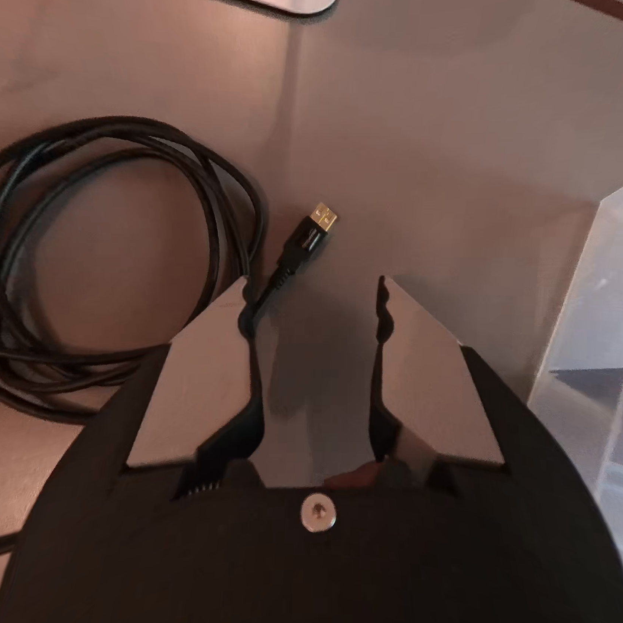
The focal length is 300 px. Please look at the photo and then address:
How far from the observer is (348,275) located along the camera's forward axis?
171 millimetres

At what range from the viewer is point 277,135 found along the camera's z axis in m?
0.182

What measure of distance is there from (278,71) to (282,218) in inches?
4.00

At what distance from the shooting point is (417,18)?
0.695 feet

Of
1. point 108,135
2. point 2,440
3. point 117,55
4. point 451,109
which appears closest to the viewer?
point 2,440

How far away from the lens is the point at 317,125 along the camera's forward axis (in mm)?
186

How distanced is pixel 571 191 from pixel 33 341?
326mm

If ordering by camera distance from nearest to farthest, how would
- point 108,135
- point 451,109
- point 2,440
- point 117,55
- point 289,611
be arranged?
point 289,611 < point 2,440 < point 108,135 < point 117,55 < point 451,109

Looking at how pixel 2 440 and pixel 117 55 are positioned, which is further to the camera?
pixel 117 55

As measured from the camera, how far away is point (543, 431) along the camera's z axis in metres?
0.067

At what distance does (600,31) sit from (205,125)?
32.2 cm

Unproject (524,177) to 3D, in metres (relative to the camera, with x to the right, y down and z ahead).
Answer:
(0.144, -0.091, 0.197)

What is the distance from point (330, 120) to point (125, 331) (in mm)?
172

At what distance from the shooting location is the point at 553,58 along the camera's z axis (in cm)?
22.0

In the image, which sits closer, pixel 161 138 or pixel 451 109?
pixel 161 138

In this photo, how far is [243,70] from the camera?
7.35 inches

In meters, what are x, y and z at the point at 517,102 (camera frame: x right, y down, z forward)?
(0.148, -0.150, 0.208)

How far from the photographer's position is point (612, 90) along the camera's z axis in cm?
22.1

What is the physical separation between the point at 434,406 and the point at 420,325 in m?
0.033

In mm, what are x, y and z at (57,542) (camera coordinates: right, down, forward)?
(-42, 38, 51)

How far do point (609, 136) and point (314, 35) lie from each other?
0.735ft

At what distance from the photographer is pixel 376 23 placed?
206mm

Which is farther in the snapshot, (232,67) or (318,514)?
(232,67)
